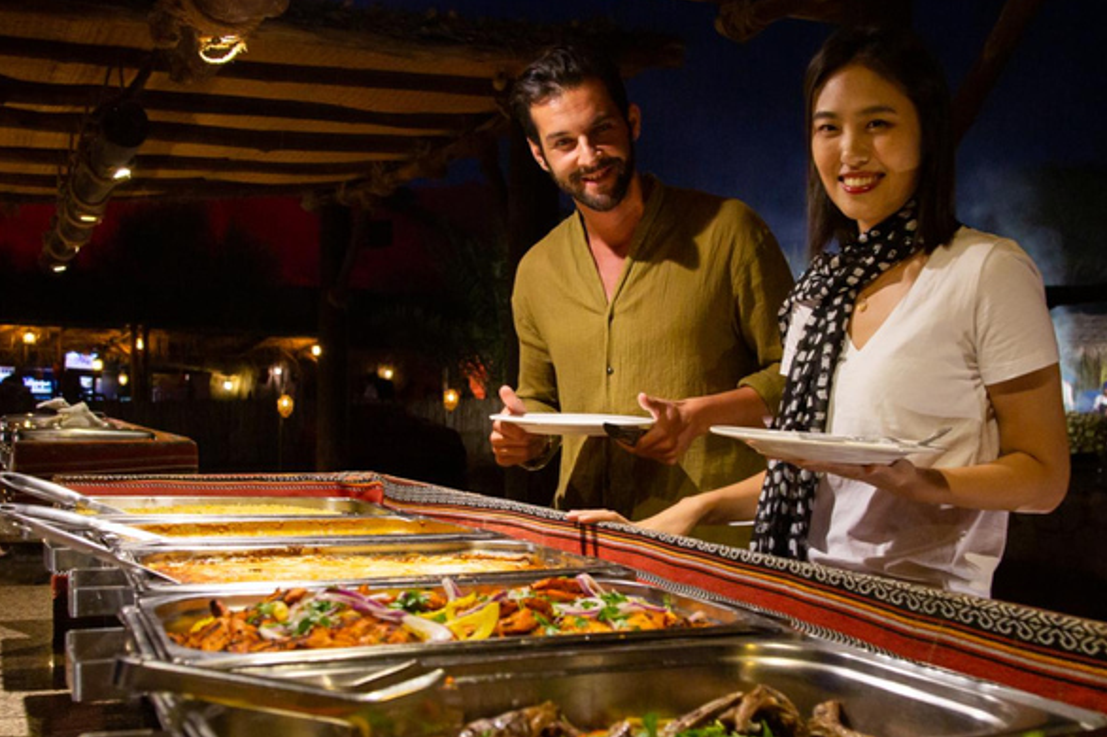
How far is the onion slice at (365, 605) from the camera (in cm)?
162.6
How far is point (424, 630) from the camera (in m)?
1.496
